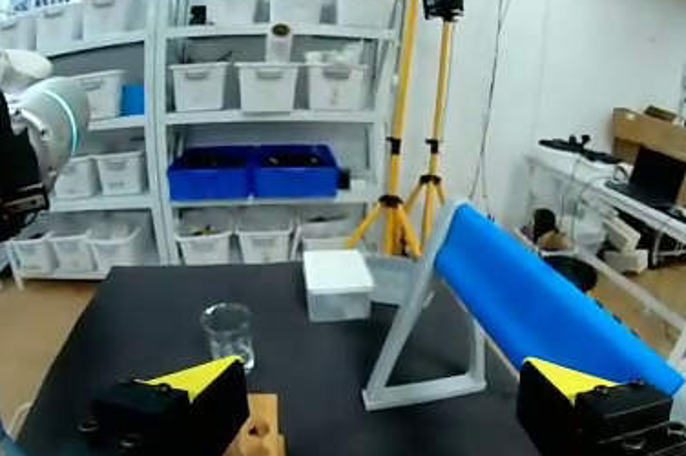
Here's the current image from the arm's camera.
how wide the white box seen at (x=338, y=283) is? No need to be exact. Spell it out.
one hundred four millimetres
